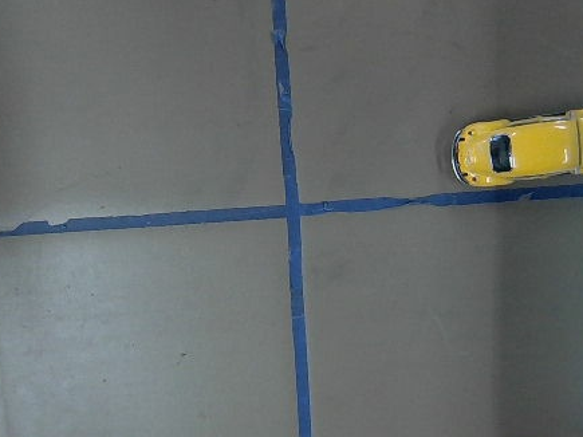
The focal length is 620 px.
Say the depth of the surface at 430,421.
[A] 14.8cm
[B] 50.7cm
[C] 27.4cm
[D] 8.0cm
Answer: [B] 50.7cm
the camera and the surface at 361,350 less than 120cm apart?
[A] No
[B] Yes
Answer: [B] Yes
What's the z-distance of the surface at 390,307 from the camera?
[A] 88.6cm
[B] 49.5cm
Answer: [B] 49.5cm
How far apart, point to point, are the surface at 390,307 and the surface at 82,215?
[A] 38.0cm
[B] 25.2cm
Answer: [B] 25.2cm
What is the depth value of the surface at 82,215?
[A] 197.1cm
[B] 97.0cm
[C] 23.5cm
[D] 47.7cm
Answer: [D] 47.7cm
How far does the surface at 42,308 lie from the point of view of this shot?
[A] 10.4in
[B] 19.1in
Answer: [B] 19.1in
